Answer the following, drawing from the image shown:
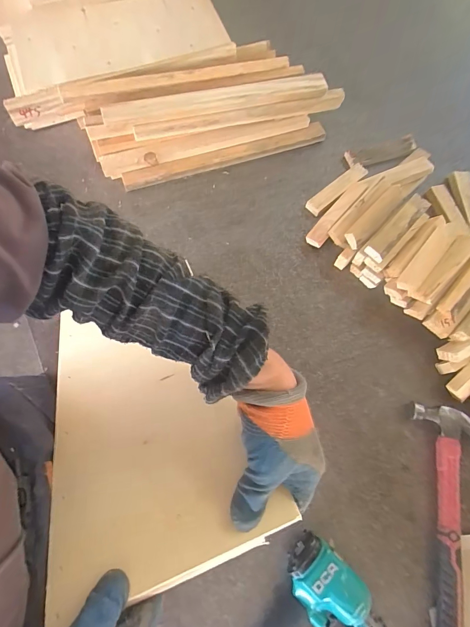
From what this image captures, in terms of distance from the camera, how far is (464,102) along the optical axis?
31.17 inches

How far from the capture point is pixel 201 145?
2.252 feet

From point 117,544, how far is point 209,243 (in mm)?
485

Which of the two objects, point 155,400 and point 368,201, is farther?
point 368,201

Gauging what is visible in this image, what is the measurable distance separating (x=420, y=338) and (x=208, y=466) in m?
0.464

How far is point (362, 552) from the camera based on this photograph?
1.628 feet

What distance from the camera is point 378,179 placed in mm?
662

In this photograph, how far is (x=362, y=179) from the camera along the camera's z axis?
694 mm

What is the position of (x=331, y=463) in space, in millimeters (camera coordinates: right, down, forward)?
(151, 235, 528)

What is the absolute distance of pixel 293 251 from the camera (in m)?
0.650

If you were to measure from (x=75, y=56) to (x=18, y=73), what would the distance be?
20.1cm

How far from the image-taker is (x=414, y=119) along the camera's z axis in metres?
0.782

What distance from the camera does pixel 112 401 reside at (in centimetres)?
42.7

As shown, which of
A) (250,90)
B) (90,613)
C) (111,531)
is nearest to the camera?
(90,613)

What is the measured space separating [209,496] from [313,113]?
2.504ft

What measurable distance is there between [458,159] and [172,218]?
657 millimetres

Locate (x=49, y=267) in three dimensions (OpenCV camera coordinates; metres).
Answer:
(-0.141, -0.035, 0.257)

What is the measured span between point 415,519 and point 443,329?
0.300 metres

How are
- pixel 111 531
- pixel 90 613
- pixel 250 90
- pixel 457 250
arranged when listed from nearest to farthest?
pixel 90 613, pixel 111 531, pixel 457 250, pixel 250 90

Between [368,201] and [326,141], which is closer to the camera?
[368,201]

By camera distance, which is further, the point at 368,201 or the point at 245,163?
the point at 245,163

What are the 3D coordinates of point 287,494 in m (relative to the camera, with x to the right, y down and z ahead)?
(0.048, 0.164, 0.306)

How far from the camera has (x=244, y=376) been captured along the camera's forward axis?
0.273 m
